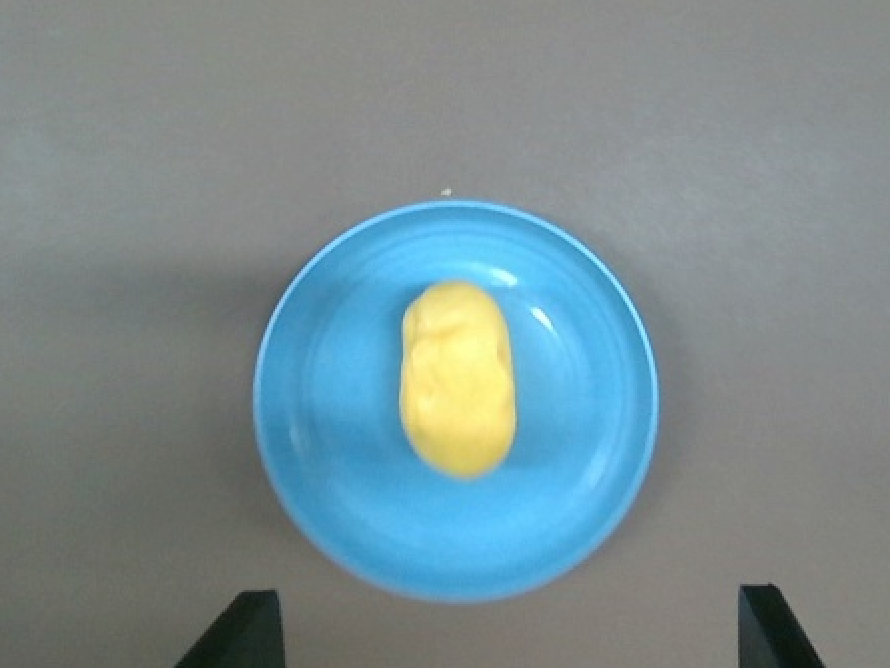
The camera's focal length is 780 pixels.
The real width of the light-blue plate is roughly 200 mm.
